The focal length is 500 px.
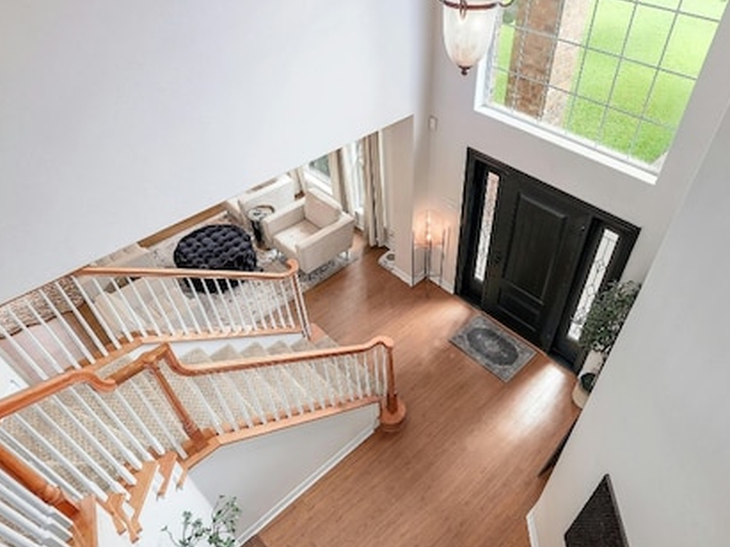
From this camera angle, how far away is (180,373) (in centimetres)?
287

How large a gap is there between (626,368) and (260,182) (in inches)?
113

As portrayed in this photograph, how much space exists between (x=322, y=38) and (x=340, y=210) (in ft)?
9.19

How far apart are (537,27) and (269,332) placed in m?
3.44

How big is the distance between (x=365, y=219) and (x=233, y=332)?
275 cm

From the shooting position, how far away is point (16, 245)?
3.08 metres

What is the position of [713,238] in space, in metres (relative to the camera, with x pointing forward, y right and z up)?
(1.61, 1.21, 0.12)

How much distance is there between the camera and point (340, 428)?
4.17m

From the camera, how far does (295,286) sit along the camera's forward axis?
15.2 feet

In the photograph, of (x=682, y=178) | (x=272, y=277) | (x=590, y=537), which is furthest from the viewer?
(x=272, y=277)

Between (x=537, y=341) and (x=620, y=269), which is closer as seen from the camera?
(x=620, y=269)

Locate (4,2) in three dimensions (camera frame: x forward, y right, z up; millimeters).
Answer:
(2560, -1666, 1260)

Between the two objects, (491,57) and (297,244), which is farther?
(297,244)

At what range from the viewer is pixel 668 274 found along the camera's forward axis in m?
1.88

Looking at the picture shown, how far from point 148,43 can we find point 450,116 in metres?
2.62

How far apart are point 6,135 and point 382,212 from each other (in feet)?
13.5

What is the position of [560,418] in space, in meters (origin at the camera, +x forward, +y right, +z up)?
(4.49, 1.86, -1.37)

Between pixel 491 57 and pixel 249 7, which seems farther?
pixel 491 57

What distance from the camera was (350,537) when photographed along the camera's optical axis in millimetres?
3856

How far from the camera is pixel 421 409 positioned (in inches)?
185

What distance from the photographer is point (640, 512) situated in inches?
81.9

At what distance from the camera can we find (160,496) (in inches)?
104

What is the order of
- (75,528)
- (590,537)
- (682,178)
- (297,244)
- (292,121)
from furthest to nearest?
(297,244)
(292,121)
(682,178)
(590,537)
(75,528)
